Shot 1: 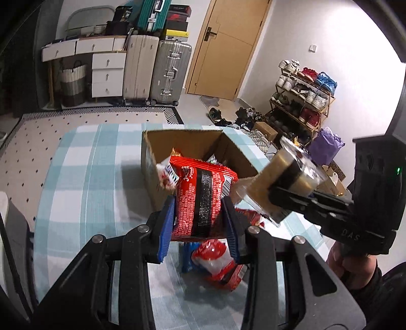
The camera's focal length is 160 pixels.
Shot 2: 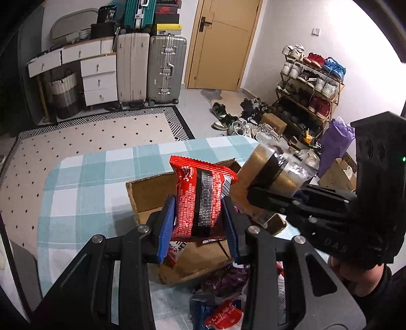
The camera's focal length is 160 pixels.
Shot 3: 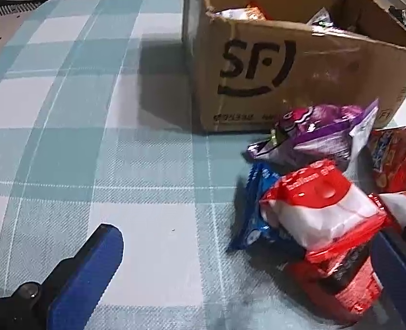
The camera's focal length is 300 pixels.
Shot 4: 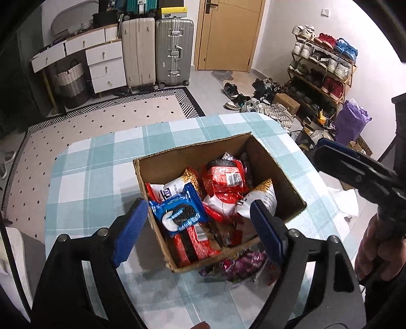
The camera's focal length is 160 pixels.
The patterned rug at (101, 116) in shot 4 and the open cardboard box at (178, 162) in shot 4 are 120.2 cm apart.
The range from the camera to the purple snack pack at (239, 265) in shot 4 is 16.9 cm.
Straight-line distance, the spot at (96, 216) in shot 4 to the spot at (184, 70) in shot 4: 149.1 cm.
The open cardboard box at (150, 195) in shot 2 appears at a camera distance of 24.9 cm.
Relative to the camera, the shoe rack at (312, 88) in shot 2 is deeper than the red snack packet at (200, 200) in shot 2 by 92.5 cm.
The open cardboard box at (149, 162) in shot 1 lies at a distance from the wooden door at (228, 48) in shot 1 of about 231.6 cm.
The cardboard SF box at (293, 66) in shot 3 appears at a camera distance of 19.6 cm.
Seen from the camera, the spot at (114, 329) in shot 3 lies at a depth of 15.8 cm.
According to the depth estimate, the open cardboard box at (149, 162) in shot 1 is 26.0 cm from the camera.
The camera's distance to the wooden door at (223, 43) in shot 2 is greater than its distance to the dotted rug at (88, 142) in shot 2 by 71.0 cm.
